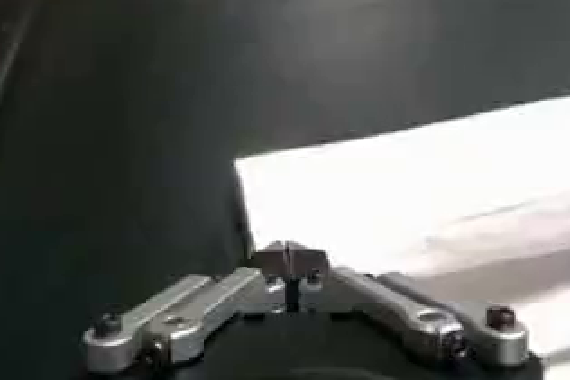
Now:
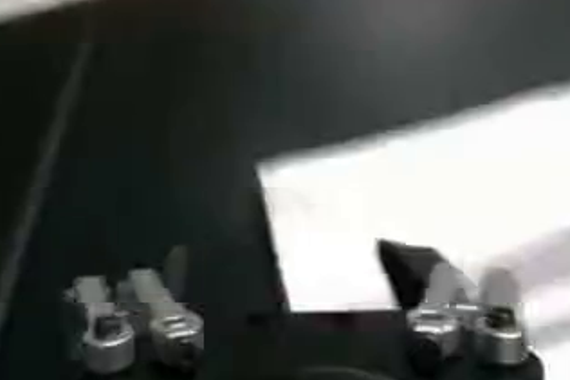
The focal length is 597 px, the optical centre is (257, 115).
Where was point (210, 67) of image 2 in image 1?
[156, 62]
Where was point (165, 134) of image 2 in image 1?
[103, 131]
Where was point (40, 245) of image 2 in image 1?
out of view
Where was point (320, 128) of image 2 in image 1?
[274, 137]
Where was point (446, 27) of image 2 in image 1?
[408, 40]
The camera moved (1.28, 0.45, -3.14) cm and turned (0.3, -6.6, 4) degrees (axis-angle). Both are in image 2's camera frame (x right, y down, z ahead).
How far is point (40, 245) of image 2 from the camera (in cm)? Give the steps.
Match in image 1: out of view, so can't triangulate
Estimated depth: about 38.3 cm
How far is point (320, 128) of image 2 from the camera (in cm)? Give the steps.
Match in image 1: (274, 137)
Lens distortion: small
Without the rotation = (274, 137) rotated by (-0.3, 6.6, -4) degrees = (345, 137)
Parallax in x = 345 - 320 = 25 px
Pixels from centre = 345 - 257 = 88 px
Depth = (focal length * move right - pixels from centre * move ahead) / parallax = (597 * 1.28 - 88 * (-3.14)) / 25 = (764.16 - (-276.32)) / 25 = 1040.48 / 25 = 41.6 cm
